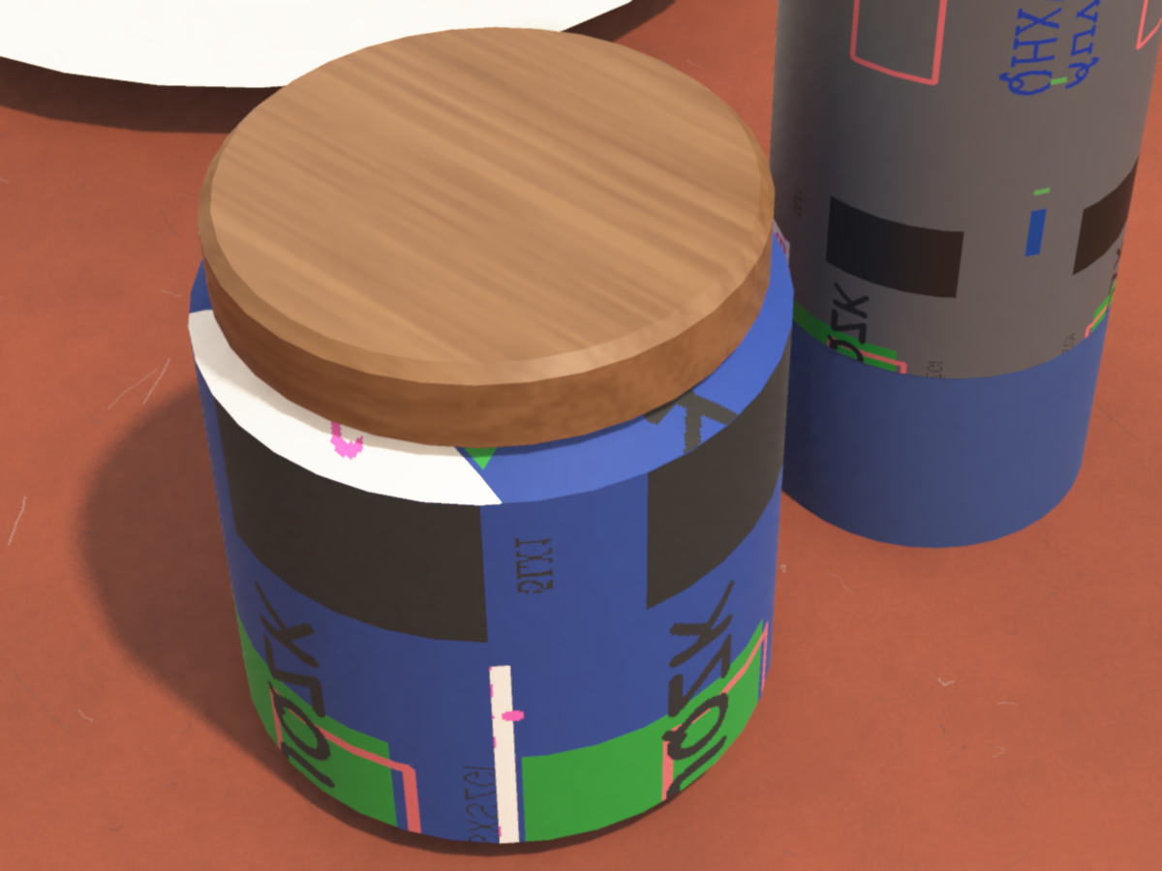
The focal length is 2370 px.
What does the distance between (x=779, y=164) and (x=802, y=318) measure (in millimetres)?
27

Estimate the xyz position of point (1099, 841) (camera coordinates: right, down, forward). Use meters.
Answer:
(0.081, 0.063, 0.368)

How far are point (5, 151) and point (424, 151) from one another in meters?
0.196

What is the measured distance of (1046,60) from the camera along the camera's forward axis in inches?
13.57

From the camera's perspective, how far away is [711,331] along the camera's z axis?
314mm

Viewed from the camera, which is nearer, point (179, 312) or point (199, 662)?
point (199, 662)

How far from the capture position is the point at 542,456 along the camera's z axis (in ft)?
1.024

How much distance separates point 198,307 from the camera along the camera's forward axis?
1.111ft

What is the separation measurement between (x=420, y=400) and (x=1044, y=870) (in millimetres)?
131

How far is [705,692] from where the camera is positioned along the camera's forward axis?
357 millimetres

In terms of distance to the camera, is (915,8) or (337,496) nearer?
(337,496)

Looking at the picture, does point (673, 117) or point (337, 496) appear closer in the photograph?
point (337, 496)

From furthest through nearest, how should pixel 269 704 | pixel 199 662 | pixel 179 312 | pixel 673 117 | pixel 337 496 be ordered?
1. pixel 179 312
2. pixel 199 662
3. pixel 269 704
4. pixel 673 117
5. pixel 337 496

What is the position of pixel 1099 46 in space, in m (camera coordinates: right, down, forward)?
(0.076, -0.057, 0.347)

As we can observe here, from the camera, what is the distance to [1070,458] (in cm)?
41.6

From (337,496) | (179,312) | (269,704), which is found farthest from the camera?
(179,312)

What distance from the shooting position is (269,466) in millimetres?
323

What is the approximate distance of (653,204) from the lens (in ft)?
1.066

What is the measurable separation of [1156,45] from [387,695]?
15.3 centimetres

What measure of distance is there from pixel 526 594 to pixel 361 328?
4.5cm

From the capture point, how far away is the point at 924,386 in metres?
0.388

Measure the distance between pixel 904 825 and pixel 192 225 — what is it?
0.201 metres

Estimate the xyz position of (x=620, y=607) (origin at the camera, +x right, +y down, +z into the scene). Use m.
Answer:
(0.005, 0.024, 0.331)
